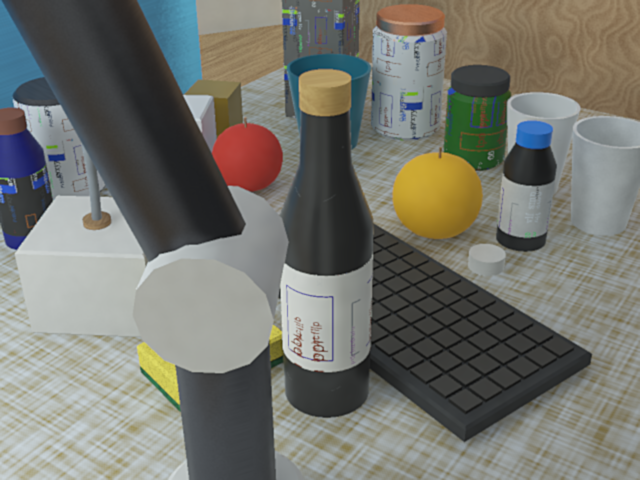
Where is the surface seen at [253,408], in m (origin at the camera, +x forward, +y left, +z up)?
(0.432, 0.033, -0.084)

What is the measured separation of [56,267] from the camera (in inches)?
25.13

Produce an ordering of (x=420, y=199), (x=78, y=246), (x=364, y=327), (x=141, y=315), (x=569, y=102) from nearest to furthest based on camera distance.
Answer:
(x=141, y=315)
(x=364, y=327)
(x=78, y=246)
(x=420, y=199)
(x=569, y=102)

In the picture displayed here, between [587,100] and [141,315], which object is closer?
[141,315]

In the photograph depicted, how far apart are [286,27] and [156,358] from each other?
0.508 meters

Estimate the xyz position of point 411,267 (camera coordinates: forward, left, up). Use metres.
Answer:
(0.719, -0.076, -0.023)

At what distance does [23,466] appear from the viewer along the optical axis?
1.809ft

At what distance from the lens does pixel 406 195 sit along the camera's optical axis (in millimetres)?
759

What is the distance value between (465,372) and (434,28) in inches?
17.75

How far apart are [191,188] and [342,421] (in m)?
0.269

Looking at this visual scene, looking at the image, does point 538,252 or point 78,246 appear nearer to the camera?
point 78,246

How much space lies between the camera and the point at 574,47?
1132 mm

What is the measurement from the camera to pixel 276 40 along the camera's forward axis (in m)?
4.195

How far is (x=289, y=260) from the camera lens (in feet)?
1.758

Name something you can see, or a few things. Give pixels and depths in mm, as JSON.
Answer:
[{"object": "cap", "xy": [486, 259], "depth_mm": 735}, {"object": "bottle", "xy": [527, 189], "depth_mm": 740}]

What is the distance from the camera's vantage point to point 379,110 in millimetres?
974

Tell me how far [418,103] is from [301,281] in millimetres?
468

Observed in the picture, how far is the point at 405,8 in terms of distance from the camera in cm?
95.7
